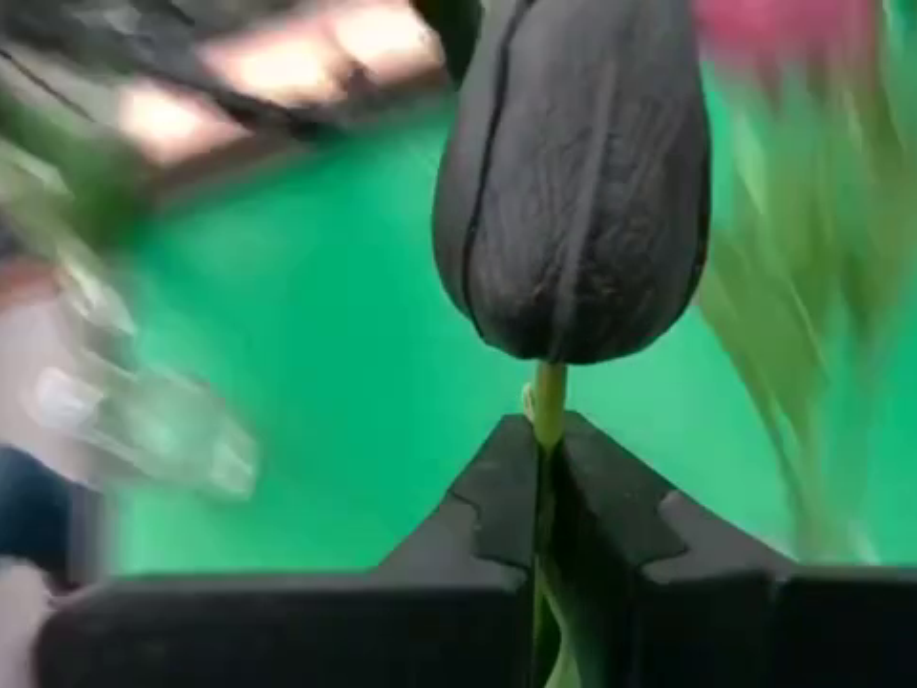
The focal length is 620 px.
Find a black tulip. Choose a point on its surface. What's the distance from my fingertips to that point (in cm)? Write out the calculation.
Where the fingertips would meet: pixel (526, 445), depth ≈ 10.9 cm
Black tulip: pixel (574, 193), depth ≈ 7.9 cm
Forward = object depth - fingertip depth = 7.9 - 10.9 = -3.0 cm
Right of the fingertips ≈ 0.3 cm
Down from the fingertips ≈ -3.7 cm
Straight-line distance = √(forward² + right² + down²) = √((-3.0)² + 0.3² + (-3.7)²) = 4.8 cm
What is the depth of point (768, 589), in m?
0.04
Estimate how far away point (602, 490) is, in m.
0.07
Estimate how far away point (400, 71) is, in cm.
53.4
